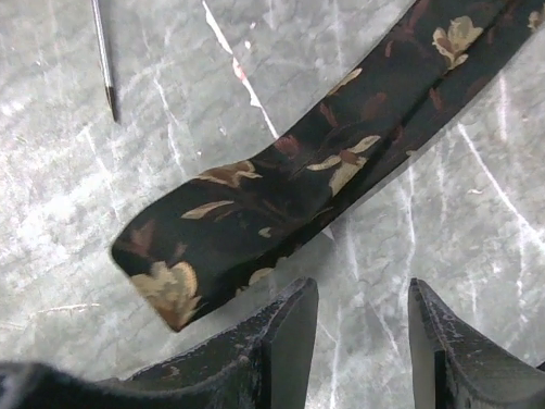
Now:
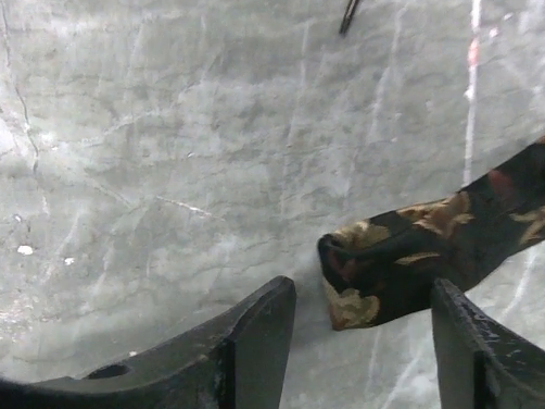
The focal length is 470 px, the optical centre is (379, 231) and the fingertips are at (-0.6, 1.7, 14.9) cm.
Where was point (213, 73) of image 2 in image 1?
[33, 203]
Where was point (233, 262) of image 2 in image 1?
[124, 332]
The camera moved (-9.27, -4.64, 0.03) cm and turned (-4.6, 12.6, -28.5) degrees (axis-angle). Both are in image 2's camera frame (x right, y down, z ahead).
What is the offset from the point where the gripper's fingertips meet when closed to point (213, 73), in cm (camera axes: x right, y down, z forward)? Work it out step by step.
Same point in image 1: (33, 203)
Lens distortion: small
With the camera's turn undone = (33, 203) rotated by (4.6, -12.6, 28.5) degrees = (-83, -75)
Shift in x = -83 - 213 = -296 px
Pixels from centre = -83 - 379 = -462 px
Depth = (focal length * move right - pixels from centre * move ahead) / shift = (470 * (-9.27) - (-462) * 0.03) / (-296) = (-4356.9 - (-13.86)) / (-296) = -4343.04 / (-296) = 14.7 cm
Right of the camera = (x - centre x) * depth / focal length = (213 - 379) * 14.7 / 470 = -5.2 cm
Down from the camera = (y - centre y) * depth / focal length = (73 - 231) * 14.7 / 470 = -4.9 cm
From the fingertips = (right, down, depth) - fingertips = (-5.2, -4.9, 14.7) - (-0.6, 1.7, 14.9) = (-4.6, -6.6, -0.2) cm
Between the fingers? no
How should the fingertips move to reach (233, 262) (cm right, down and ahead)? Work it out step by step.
Same point in image 1: (124, 332)
Lens distortion: small
With the camera's turn undone = (124, 332) rotated by (4.6, -12.6, 28.5) degrees = (-38, 125)
Shift in x = -38 - 233 = -271 px
Pixels from centre = -38 - 379 = -417 px
Depth = (focal length * move right - pixels from centre * move ahead) / shift = (470 * (-9.27) - (-417) * 0.03) / (-271) = (-4356.9 - (-12.51)) / (-271) = -4344.39 / (-271) = 16.0 cm
Right of the camera = (x - centre x) * depth / focal length = (233 - 379) * 16.0 / 470 = -5.0 cm
Down from the camera = (y - centre y) * depth / focal length = (262 - 231) * 16.0 / 470 = 1.1 cm
From the fingertips = (right, down, depth) - fingertips = (-5.0, 1.1, 16.0) - (-0.6, 1.7, 14.9) = (-4.4, -0.6, 1.1) cm
Between the fingers? maybe
